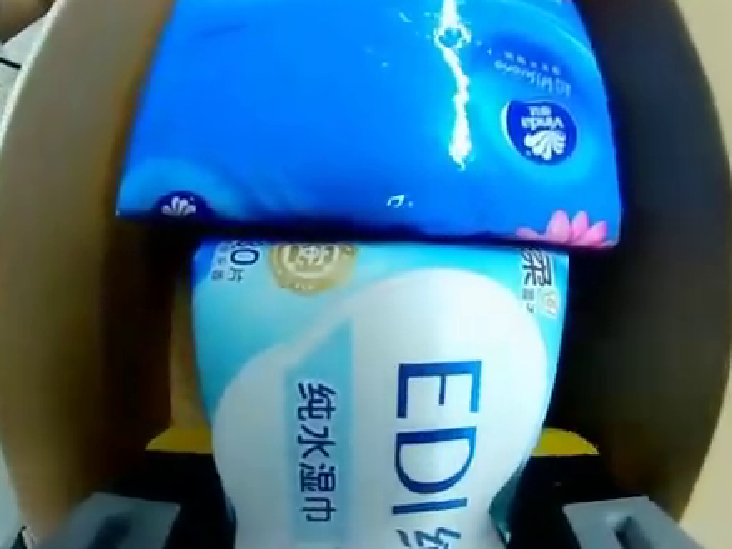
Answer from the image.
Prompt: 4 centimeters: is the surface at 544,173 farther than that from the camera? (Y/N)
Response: Y

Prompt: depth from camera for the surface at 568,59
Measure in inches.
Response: 2.8 inches

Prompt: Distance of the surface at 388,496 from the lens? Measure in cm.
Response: 6.5 centimeters

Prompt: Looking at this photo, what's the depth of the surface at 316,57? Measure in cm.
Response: 6.8 centimeters

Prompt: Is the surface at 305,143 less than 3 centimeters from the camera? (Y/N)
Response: N

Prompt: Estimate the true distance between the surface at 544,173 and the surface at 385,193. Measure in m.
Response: 0.038 meters

